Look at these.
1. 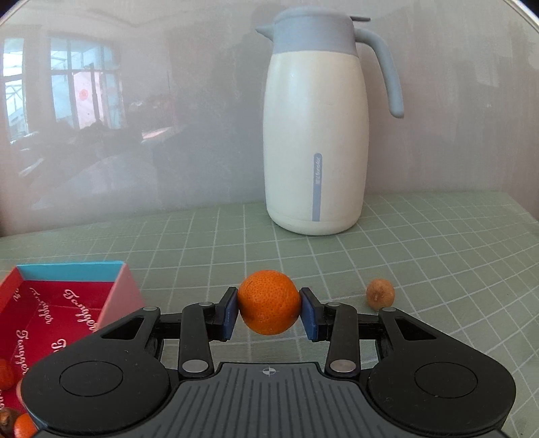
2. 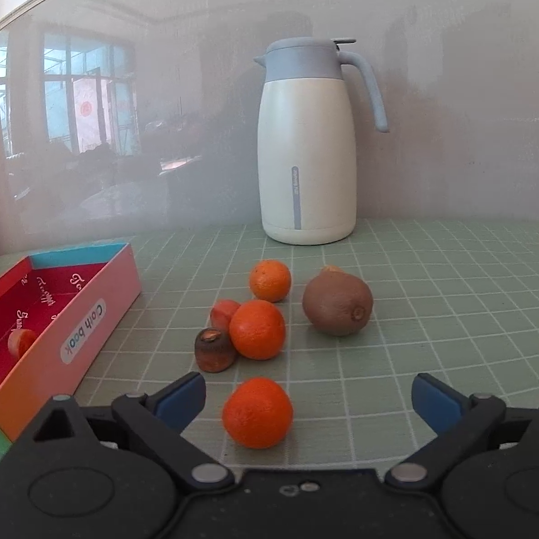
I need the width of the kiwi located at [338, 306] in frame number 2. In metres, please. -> Approximately 0.055 m.
